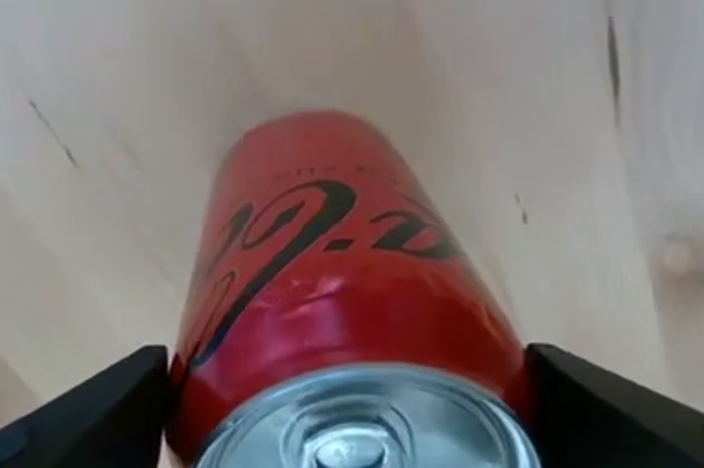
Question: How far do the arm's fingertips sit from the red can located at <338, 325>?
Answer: approximately 27 mm

